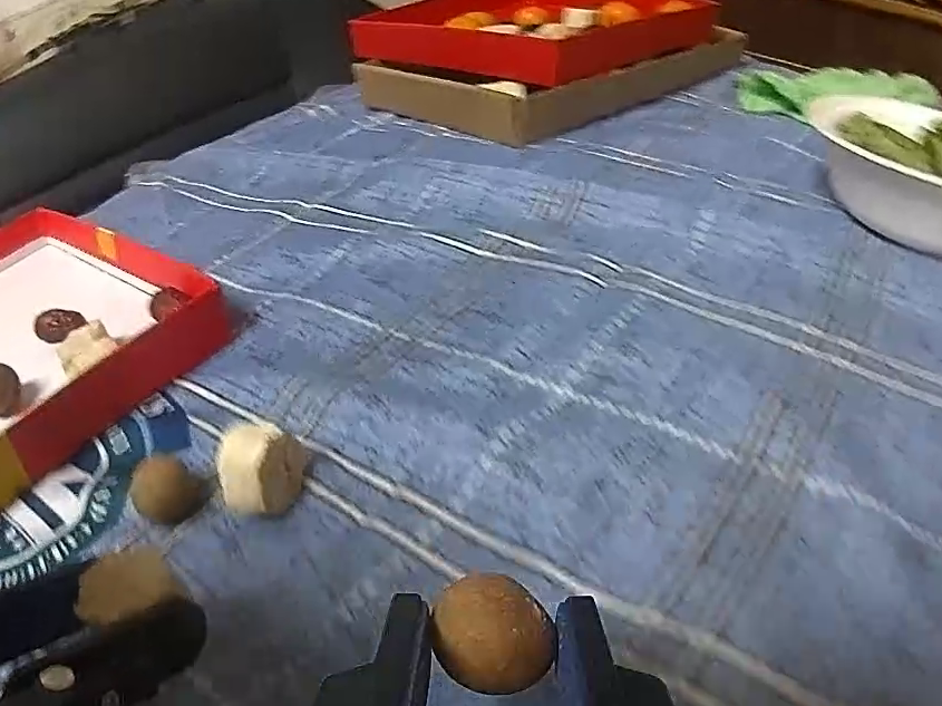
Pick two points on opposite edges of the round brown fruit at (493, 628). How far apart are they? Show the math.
Physical span: about 2.0 cm
Edges: (493, 574), (493, 694)
Span in pixels = 694 - 574 = 120 px
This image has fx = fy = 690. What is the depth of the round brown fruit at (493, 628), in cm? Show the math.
Depth = focal length * physical span / span in pixels = 690 * 2.0 / 120 = 11.5 cm
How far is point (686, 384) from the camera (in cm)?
24.0
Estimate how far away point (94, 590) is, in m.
0.15
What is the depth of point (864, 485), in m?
0.20
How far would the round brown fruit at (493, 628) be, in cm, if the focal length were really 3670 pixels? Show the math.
Depth = focal length * physical span / span in pixels = 3670 * 2.0 / 120 = 61.2 cm
